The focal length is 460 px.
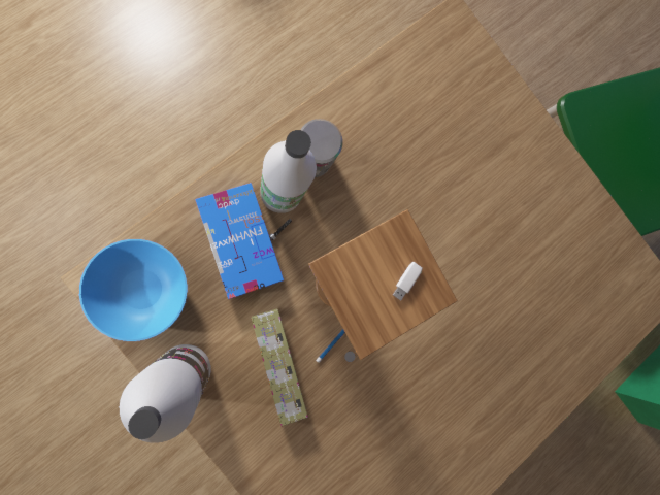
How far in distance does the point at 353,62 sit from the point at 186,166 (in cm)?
69.7

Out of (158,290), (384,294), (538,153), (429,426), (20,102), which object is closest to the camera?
(384,294)

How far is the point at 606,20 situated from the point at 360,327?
1.967 metres

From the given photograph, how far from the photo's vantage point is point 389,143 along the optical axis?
88.3 cm

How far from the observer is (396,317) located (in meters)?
0.564

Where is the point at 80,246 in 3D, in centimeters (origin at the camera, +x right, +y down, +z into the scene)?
(-78.2, -0.2, 144.7)

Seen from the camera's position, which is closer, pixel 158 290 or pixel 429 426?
pixel 158 290

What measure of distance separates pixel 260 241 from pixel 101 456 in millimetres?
1068

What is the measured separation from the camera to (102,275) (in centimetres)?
75.5

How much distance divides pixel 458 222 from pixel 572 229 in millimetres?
248

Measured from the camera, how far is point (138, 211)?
1485mm

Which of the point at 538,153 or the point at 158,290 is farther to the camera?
the point at 538,153

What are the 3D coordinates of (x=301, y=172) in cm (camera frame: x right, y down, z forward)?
(-3.8, -10.1, 62.0)

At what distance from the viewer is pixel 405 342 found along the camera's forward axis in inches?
33.75

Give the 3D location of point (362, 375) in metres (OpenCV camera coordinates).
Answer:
(0.059, 0.234, 0.838)

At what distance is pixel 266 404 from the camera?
0.805 meters

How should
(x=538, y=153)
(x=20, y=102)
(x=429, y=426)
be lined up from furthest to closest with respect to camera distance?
(x=20, y=102), (x=538, y=153), (x=429, y=426)

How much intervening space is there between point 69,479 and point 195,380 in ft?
3.676

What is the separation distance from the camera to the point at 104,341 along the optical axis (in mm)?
1437

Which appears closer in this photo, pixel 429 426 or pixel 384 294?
pixel 384 294

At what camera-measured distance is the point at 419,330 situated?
34.00 inches

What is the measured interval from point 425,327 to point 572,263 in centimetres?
33.9

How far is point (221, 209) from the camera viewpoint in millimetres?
782
